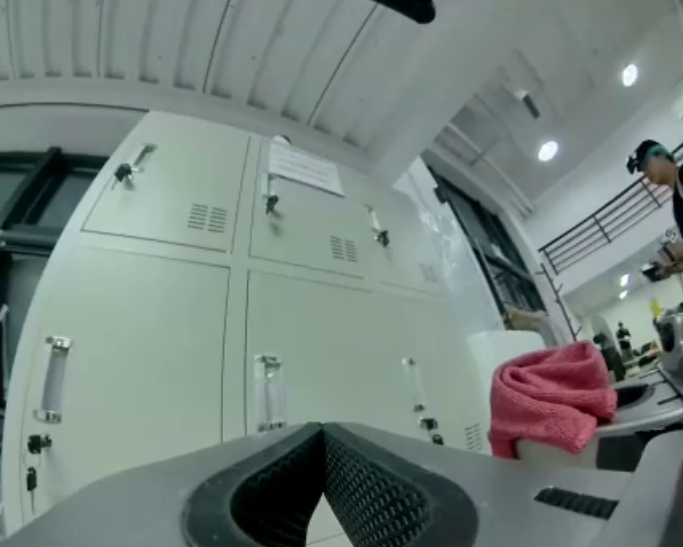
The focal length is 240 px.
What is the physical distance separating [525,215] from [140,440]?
7443 mm

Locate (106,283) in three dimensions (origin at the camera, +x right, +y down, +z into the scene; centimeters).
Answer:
(-32.8, 0.4, 25.2)

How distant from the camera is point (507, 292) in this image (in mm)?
3243

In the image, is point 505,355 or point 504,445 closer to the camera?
point 504,445

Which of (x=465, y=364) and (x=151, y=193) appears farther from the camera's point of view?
(x=465, y=364)

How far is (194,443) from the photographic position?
0.214 metres

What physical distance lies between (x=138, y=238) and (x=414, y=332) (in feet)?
1.834

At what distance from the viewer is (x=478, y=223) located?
4.273m

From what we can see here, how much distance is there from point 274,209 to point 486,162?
5354 mm

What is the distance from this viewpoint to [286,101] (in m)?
1.424

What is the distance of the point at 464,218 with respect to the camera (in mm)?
3880

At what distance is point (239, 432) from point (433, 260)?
68.5cm

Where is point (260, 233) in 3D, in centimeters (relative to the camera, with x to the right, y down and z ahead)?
(-15.2, -7.9, 44.4)

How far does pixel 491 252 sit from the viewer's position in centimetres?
334.0

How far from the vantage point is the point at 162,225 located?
0.346 meters

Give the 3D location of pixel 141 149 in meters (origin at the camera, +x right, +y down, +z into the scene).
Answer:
(-0.421, -0.286, 0.406)

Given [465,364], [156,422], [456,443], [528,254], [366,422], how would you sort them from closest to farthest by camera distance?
1. [156,422]
2. [366,422]
3. [456,443]
4. [465,364]
5. [528,254]

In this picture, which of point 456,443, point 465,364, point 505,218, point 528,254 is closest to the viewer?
point 456,443

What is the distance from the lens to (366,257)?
1.866ft

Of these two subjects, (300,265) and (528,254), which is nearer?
(300,265)

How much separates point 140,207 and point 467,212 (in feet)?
15.709

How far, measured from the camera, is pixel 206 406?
0.807ft

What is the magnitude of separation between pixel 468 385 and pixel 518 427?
522 millimetres
